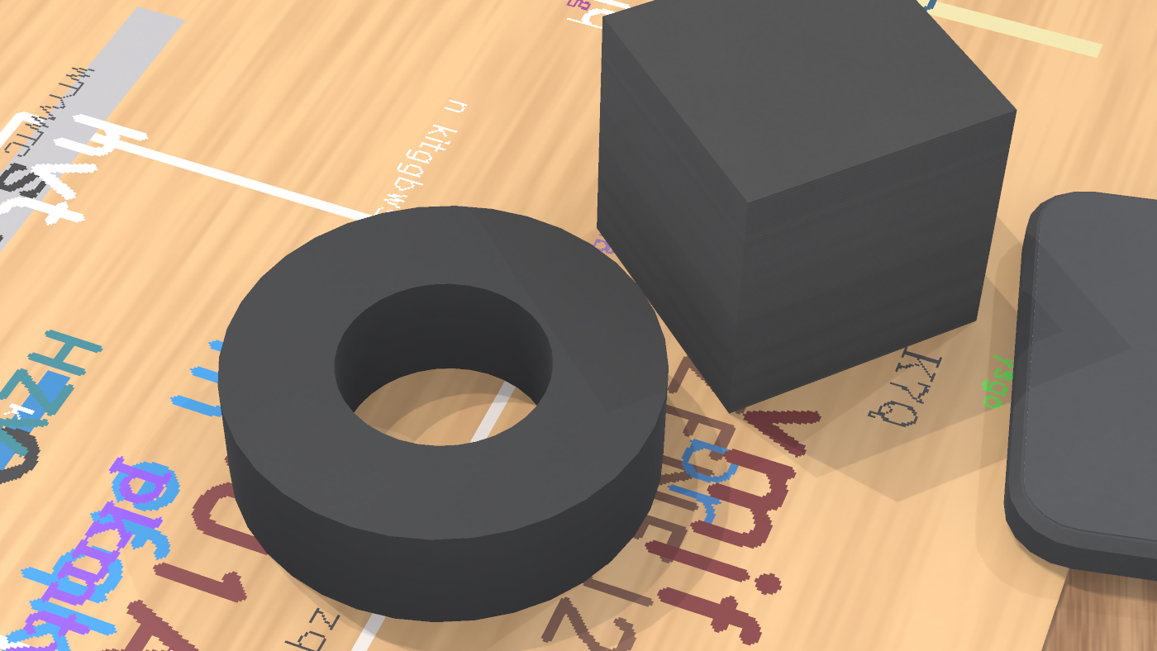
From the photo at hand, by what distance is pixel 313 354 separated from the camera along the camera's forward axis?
0.362 metres

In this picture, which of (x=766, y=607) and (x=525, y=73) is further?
(x=525, y=73)

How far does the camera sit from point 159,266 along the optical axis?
1.314 ft

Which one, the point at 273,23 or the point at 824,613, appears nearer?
the point at 824,613

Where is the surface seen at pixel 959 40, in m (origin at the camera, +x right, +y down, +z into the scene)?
(0.068, -0.051, 0.442)

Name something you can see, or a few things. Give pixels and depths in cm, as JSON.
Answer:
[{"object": "cube", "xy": [797, 181], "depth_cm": 35.1}]

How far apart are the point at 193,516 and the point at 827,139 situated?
108 millimetres

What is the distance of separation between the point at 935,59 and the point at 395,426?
99 millimetres

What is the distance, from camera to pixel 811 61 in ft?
1.209

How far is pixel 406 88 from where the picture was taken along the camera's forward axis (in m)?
0.431

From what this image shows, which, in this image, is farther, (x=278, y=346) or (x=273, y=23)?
(x=273, y=23)

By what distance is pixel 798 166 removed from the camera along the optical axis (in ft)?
1.158

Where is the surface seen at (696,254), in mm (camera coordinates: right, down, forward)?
(18, -11, 372)

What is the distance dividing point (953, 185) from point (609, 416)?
6.3 cm

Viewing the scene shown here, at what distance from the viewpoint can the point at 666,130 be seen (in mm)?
367

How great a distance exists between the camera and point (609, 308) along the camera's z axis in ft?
1.212

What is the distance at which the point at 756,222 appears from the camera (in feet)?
1.153
